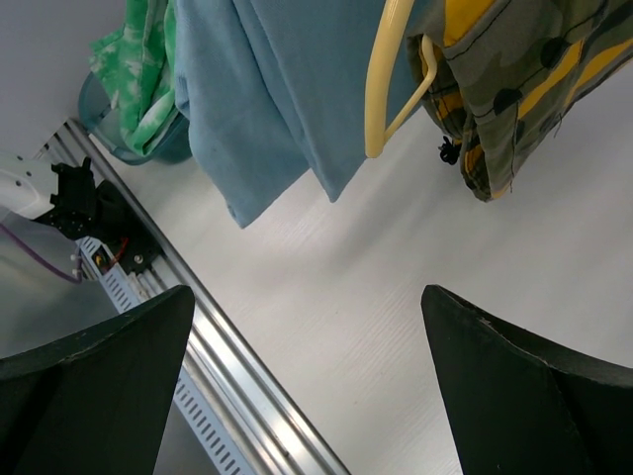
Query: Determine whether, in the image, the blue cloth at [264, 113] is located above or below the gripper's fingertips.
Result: above
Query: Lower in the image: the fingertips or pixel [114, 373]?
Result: pixel [114, 373]
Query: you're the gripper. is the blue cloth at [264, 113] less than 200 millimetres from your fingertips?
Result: yes
